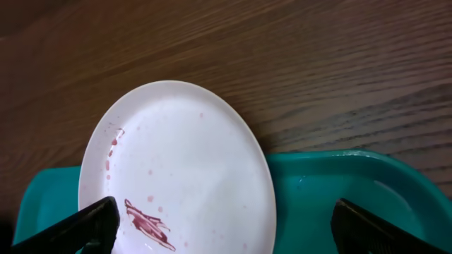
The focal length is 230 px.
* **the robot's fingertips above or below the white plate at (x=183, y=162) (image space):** below
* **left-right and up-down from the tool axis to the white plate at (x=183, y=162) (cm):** left by 3.5, down by 3.8
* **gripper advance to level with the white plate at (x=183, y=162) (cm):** 9.2
